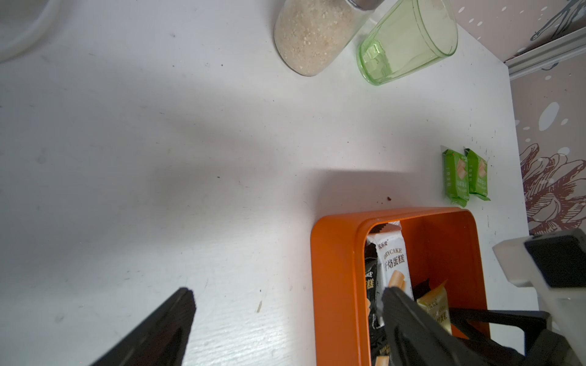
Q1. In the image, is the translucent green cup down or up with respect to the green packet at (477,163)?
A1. Up.

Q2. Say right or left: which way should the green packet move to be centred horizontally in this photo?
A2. Left.

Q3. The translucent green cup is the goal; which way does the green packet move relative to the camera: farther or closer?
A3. Closer.

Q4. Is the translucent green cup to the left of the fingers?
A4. No.

